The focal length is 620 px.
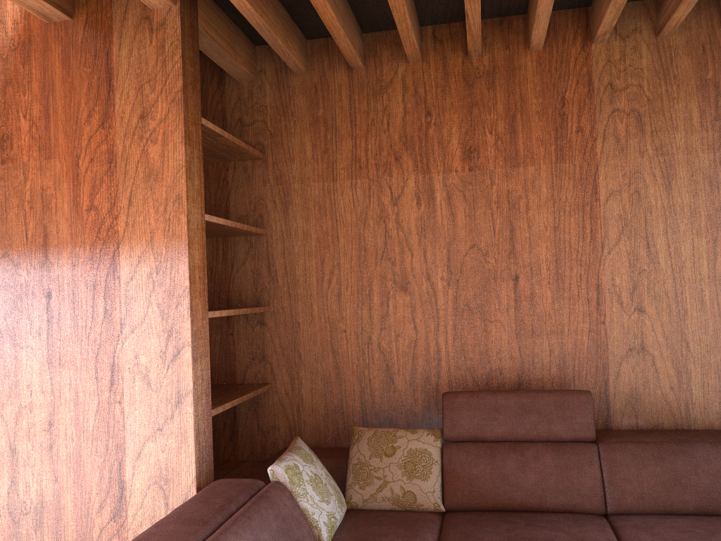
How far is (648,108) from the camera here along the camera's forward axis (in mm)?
2790

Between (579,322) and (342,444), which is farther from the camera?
(342,444)

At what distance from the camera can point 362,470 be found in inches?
103

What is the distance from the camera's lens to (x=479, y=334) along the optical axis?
114 inches

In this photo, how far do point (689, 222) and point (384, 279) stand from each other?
139 cm

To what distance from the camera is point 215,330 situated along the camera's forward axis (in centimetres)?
314

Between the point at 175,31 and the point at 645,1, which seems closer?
the point at 175,31

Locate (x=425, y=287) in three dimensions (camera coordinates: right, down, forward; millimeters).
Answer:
(260, 61, 2953)

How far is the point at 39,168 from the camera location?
93.9 inches

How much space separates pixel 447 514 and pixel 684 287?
1.42 meters

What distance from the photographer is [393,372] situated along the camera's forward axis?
2.97m

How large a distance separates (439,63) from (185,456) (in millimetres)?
2062

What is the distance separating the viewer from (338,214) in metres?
3.04

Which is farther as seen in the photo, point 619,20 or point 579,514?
point 619,20

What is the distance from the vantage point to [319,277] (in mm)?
3047

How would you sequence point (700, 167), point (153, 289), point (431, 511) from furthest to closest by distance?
point (700, 167), point (431, 511), point (153, 289)

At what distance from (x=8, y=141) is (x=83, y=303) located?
703 millimetres

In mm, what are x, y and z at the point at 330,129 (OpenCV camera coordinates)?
(-196, -708, 3052)

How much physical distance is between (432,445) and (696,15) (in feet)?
7.26

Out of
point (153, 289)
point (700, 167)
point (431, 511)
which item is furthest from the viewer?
point (700, 167)

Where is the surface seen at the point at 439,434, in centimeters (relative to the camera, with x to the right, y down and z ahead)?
(30, 70, 270)

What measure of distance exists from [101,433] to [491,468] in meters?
1.53

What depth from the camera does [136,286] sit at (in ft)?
7.55
